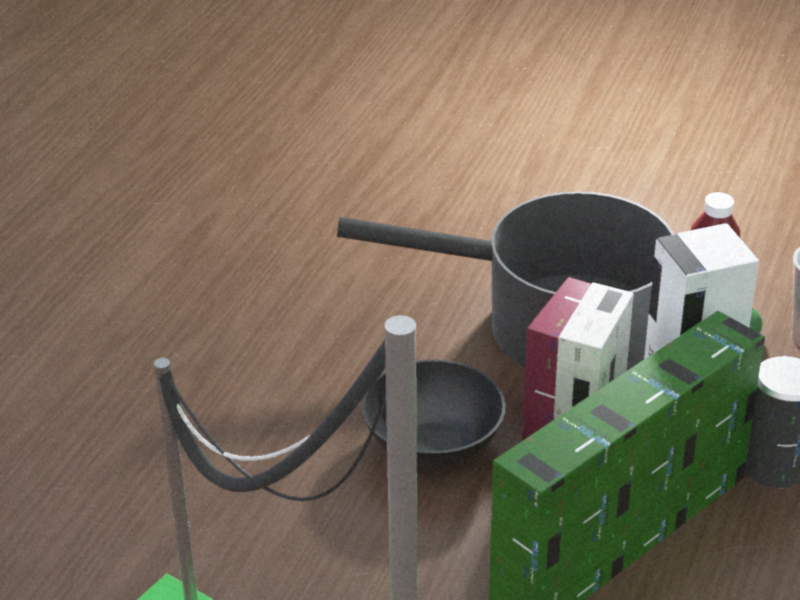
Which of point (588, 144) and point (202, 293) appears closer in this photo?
point (202, 293)

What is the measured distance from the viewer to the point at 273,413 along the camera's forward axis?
69.38 inches

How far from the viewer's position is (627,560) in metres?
1.574

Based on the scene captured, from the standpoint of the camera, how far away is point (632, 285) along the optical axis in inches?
75.68

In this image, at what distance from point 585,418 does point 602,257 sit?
482 millimetres

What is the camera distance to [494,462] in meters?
1.433

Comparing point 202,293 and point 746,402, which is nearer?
point 746,402

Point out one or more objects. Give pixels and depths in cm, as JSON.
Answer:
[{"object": "pot", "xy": [548, 257], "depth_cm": 192.9}, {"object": "can", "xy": [776, 426], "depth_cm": 161.2}]

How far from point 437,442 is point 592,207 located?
35.4 centimetres

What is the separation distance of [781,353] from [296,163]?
0.678m

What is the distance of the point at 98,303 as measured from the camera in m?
1.919

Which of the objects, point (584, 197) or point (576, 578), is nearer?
point (576, 578)

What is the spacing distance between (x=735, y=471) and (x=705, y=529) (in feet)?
0.239

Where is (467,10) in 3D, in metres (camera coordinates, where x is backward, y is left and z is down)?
(-2.487, -0.100, -0.430)

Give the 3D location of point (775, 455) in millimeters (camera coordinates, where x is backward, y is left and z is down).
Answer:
(-1633, -366, 152)

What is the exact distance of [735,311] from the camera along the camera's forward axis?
5.291ft

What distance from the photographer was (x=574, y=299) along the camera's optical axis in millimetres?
1665

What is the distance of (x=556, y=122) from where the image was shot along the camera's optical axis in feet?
7.311
